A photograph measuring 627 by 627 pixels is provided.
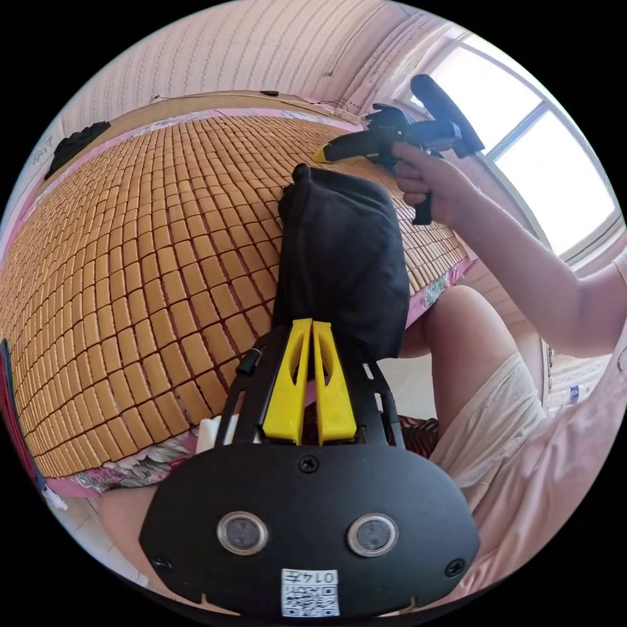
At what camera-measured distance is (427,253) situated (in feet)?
1.200

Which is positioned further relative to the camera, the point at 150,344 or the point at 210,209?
the point at 210,209

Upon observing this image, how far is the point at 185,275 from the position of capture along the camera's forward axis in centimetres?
17.2

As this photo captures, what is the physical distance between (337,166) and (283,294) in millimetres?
429

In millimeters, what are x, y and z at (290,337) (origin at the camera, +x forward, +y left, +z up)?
(105, 14, -10)

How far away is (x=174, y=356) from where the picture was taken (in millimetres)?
145

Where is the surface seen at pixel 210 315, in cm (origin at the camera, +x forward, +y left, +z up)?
(16.9, 10.6, 0.5)

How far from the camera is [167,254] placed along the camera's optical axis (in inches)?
6.73

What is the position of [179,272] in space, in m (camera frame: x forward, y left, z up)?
(0.171, 0.154, 0.056)

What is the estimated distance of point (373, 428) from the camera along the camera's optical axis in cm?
6.0

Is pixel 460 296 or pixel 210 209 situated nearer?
pixel 210 209

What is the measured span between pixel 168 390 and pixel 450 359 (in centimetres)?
42.6

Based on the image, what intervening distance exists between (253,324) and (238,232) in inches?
5.12

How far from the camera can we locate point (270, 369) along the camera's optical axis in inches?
3.31

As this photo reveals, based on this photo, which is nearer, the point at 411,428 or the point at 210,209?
the point at 210,209

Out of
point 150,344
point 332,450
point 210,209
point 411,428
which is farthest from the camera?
point 411,428

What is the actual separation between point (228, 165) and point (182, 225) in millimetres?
196

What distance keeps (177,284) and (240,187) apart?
0.206 meters

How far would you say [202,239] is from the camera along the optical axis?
0.193 metres

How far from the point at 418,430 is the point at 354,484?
0.320m

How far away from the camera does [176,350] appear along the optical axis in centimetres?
14.7

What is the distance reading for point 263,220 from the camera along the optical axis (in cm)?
23.7

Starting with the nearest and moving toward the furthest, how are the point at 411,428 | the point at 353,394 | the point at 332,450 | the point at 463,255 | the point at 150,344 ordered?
the point at 332,450 → the point at 353,394 → the point at 150,344 → the point at 411,428 → the point at 463,255
